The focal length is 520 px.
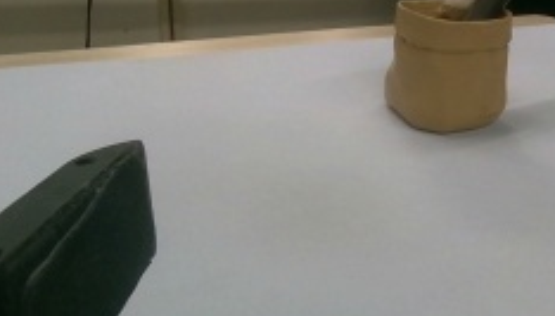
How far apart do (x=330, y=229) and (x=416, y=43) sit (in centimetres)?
13.8

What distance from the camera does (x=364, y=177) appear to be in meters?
0.29

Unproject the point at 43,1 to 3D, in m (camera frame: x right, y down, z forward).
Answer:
(-0.593, -0.403, 1.370)

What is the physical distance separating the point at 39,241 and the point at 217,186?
0.21m

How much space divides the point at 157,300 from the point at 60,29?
4.512 feet

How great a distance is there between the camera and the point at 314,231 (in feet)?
0.81

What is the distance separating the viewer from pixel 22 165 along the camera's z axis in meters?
0.29

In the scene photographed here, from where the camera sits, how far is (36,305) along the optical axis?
65 millimetres

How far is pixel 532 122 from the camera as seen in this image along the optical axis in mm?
355

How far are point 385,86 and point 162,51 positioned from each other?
240mm

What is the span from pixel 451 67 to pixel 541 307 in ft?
0.52

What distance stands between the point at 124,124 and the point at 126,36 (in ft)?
4.11

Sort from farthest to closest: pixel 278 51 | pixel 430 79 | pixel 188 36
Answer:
pixel 188 36
pixel 278 51
pixel 430 79

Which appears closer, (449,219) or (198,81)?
(449,219)

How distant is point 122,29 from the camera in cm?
148.4

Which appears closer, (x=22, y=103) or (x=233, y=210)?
(x=233, y=210)

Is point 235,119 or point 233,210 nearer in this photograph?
point 233,210

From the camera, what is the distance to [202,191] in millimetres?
275

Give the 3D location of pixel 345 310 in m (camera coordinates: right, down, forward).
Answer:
(0.027, 0.060, 0.206)

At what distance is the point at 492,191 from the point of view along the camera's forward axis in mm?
279

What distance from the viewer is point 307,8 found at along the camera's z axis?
1.66m

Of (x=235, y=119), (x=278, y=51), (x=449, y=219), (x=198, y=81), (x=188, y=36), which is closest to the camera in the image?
(x=449, y=219)

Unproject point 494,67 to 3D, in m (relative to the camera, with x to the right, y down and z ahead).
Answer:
(0.142, -0.059, 0.320)
